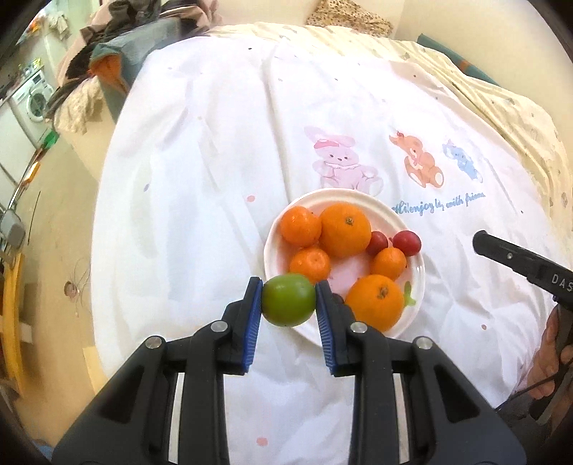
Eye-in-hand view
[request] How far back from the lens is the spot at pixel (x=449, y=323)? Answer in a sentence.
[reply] Measured from the camera, the spot at pixel (x=449, y=323) is 21.6 cm away.
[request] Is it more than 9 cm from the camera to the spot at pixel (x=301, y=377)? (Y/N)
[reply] Y
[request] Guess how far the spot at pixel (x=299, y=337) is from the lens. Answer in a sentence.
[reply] The distance from the camera to the spot at pixel (x=299, y=337) is 20.2 cm.
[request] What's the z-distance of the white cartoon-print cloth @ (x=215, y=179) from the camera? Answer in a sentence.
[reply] In this image, the depth of the white cartoon-print cloth @ (x=215, y=179) is roughly 27.6 cm.
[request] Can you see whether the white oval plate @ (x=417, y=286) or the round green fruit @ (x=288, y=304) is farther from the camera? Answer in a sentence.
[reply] Of the white oval plate @ (x=417, y=286) and the round green fruit @ (x=288, y=304), the more distant from the viewpoint is the white oval plate.
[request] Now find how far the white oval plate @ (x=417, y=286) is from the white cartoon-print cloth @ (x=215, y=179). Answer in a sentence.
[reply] The distance separating the white cartoon-print cloth @ (x=215, y=179) and the white oval plate @ (x=417, y=286) is roughly 29.2 cm.
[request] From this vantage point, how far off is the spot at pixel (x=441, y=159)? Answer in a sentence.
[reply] The distance between the lens and the spot at pixel (x=441, y=159) is 36.1 cm.
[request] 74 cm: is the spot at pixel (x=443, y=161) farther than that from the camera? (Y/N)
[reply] N
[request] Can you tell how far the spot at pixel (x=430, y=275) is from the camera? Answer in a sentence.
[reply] Seen from the camera, the spot at pixel (x=430, y=275) lies at a depth of 24.7 cm.
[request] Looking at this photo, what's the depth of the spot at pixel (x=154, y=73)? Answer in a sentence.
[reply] From the viewpoint of this photo, the spot at pixel (x=154, y=73) is 26.6 cm away.
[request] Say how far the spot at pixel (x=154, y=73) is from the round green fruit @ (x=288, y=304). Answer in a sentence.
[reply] A straight line from the spot at pixel (x=154, y=73) to the round green fruit @ (x=288, y=304) would be 42.9 cm long.
